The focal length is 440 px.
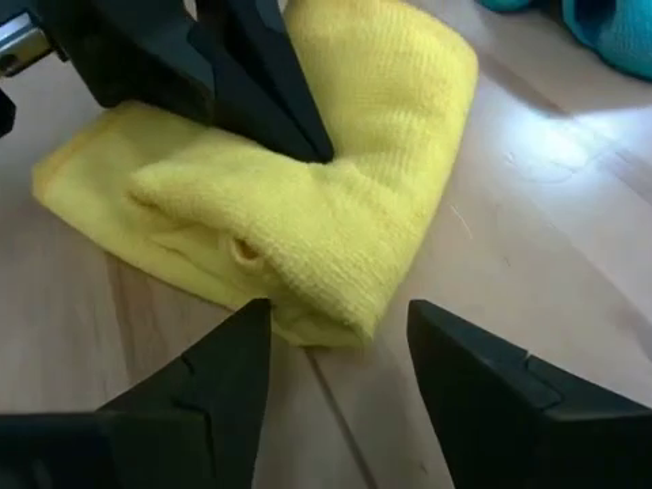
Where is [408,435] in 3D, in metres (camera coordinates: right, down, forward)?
(0.019, 0.045, 0.104)

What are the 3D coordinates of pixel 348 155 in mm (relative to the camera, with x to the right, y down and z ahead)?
(6, -25, 125)

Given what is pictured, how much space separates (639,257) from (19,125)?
0.762 feet

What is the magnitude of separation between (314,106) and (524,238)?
0.249 feet

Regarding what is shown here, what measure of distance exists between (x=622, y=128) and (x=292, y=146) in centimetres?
13.0

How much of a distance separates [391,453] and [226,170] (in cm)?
7.8

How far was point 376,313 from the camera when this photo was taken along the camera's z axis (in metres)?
0.102

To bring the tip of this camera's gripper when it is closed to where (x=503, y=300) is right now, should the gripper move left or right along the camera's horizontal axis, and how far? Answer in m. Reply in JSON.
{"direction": "right", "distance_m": 0.043}

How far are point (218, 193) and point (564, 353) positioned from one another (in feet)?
0.316

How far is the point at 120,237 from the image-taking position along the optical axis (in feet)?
0.430

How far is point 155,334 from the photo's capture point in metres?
0.120

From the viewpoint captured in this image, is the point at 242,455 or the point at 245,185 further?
the point at 245,185

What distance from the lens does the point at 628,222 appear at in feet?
0.466

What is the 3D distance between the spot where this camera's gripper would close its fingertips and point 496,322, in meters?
0.041

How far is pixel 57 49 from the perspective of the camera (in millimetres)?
123

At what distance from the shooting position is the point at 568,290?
127 mm

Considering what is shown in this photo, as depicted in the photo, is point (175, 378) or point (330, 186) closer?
point (175, 378)

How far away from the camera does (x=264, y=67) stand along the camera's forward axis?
0.123 m

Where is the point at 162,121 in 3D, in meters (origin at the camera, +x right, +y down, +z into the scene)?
(-0.053, -0.040, 0.140)

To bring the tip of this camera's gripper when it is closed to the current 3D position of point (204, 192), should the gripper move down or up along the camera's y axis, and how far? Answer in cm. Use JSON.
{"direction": "up", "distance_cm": 3.1}

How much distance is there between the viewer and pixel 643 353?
0.378 ft

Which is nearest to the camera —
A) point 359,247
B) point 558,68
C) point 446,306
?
point 359,247

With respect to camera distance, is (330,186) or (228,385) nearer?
(228,385)

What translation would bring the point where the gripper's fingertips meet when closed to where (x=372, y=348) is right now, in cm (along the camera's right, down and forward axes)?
(0.6, 0.9, 0.7)

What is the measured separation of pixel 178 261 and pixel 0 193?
8.4cm

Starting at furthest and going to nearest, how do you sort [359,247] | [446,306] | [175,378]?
[446,306]
[359,247]
[175,378]

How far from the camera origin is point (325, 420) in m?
0.106
